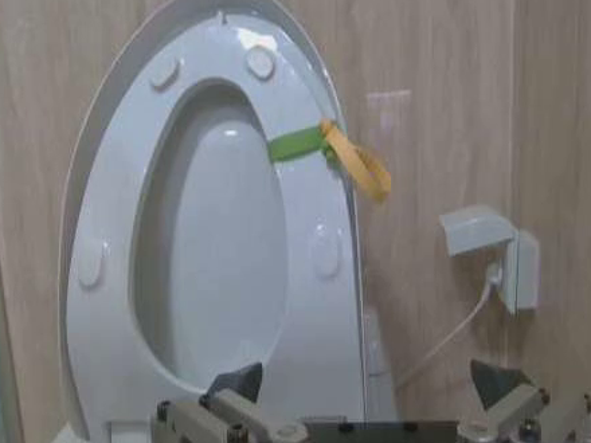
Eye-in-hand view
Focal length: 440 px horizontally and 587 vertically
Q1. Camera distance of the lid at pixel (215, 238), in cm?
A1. About 61.2 cm

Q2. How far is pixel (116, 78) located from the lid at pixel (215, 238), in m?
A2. About 0.203 m

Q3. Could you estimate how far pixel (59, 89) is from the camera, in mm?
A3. About 925 mm

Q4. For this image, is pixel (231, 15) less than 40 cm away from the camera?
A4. No

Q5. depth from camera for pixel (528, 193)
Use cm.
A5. About 71.1 cm

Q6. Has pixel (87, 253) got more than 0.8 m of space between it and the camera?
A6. No

